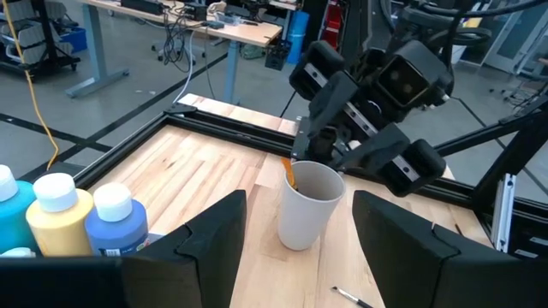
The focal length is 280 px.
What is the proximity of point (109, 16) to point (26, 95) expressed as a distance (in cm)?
270.5

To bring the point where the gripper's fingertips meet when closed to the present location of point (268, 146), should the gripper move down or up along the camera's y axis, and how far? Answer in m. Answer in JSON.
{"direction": "up", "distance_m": 0.041}

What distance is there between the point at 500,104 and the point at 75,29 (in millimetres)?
5875

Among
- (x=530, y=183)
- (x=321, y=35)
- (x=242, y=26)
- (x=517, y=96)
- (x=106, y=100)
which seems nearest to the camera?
(x=242, y=26)

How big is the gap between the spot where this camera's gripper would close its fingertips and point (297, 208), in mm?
254

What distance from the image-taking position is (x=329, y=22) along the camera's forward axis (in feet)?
12.844

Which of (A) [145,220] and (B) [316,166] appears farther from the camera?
(B) [316,166]

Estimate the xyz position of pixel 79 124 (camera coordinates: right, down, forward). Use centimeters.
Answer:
(-138.7, -21.9, 193.1)

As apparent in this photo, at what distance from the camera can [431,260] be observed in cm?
6.1

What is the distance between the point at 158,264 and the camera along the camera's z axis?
0.146 feet

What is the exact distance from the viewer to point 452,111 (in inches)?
149.39

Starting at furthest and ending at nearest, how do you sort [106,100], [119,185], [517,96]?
[517,96], [106,100], [119,185]

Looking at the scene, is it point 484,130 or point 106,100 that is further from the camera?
point 106,100

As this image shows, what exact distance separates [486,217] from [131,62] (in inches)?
131.51

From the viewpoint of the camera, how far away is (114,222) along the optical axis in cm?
23.8

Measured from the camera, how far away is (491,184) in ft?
1.853

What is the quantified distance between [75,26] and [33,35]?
2.811 ft

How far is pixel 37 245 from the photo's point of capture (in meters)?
0.255

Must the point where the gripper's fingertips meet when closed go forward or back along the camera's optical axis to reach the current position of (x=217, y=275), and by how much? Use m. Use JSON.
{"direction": "back", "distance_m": 0.037}

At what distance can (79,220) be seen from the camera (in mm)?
239

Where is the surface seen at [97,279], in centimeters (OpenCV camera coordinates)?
(-2.3, 1.6, 3.5)

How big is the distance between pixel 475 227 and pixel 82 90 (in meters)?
2.717

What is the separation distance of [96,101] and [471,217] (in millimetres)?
2557

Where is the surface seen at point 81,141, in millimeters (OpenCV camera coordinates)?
(-1277, -98, 1803)

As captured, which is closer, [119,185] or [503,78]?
[119,185]

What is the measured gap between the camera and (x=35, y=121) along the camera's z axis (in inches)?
73.48

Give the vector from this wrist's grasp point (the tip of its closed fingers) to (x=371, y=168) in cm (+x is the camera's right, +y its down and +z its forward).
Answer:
(9.0, -0.7, 18.3)
